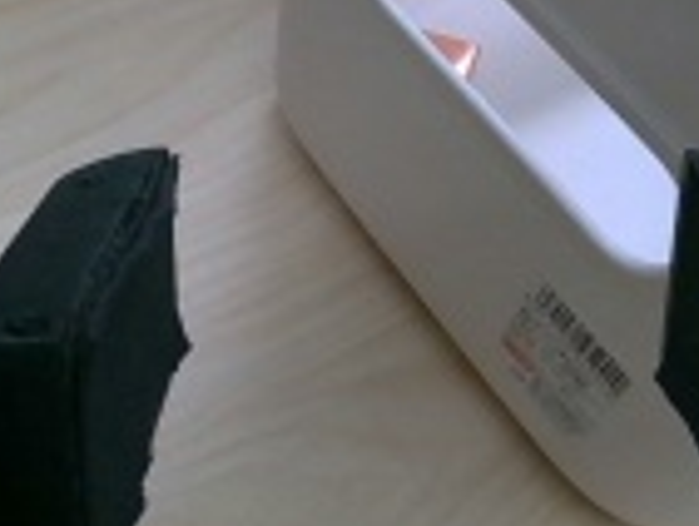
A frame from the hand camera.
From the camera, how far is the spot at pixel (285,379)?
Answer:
About 259 mm.
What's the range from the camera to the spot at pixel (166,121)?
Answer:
About 290 mm.
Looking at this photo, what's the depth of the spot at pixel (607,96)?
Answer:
About 166 mm.
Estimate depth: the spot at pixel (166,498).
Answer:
About 241 mm.
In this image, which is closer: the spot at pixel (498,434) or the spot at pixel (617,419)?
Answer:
The spot at pixel (617,419).
